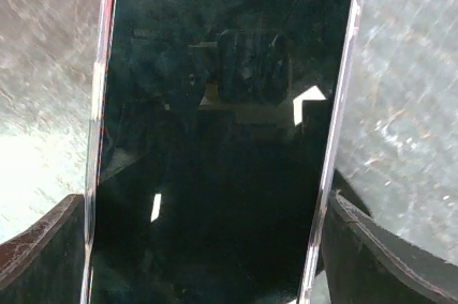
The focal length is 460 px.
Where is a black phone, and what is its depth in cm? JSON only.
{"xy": [231, 11], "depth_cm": 13.3}
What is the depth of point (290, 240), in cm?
14.4
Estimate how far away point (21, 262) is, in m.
0.091
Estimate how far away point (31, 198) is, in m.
0.379
